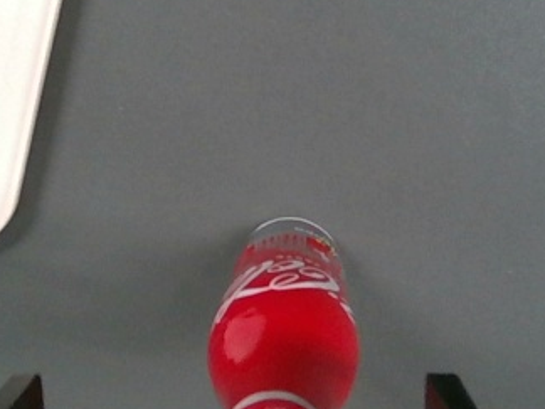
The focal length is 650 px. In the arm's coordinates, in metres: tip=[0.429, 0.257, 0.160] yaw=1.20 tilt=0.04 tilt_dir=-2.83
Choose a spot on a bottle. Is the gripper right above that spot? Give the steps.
Bottle: at (285, 335)
Where the gripper would land: (245, 305)
Offset right in the image ≈ 0.013 m
Offset up in the image ≈ -0.006 m
Image right, in the arm's axes = (cos(yaw), sin(yaw)) = (cos(1.20), sin(1.20)) = (0.362, 0.932)
Image up, in the arm's axes = (-sin(yaw), cos(yaw)) = (-0.932, 0.362)
Move = offset right * image right + offset up * image up = 0.013 * (0.362, 0.932) + (-0.006) * (-0.932, 0.362) = (0.010, 0.010) m
Target = tip + move = (0.429, 0.257) + (0.010, 0.010) = (0.439, 0.267) m
Distance to move = sqrt(0.010^2 + 0.010^2) = 0.014 m
Lined up (within 0.02 m)? 0.014 < 0.02, so yes
